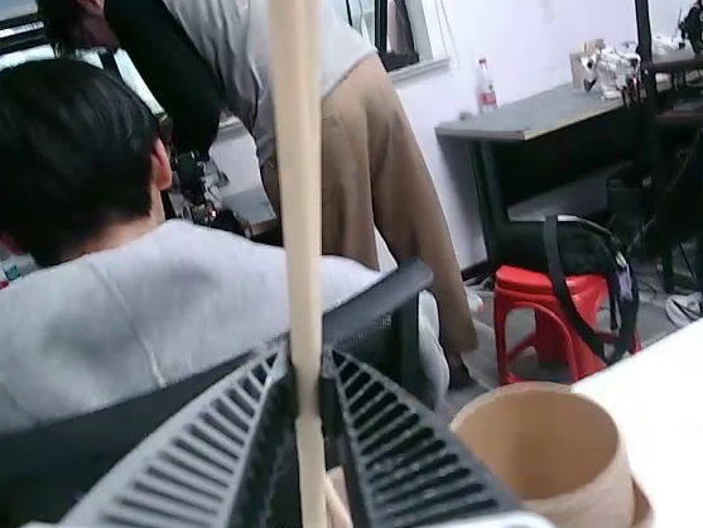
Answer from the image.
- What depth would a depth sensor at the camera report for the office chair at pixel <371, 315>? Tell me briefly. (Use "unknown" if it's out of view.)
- Roughly 0.47 meters from the viewpoint.
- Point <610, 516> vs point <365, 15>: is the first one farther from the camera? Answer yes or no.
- No.
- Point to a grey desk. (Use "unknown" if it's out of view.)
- <523, 116>
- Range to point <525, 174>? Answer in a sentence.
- It's 2.05 meters away.
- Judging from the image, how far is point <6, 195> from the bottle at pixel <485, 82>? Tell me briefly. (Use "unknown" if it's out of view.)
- Just about 2.04 meters.
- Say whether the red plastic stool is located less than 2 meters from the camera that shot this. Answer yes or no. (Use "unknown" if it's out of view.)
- Yes.
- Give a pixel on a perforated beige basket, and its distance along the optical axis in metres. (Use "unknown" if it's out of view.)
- unknown
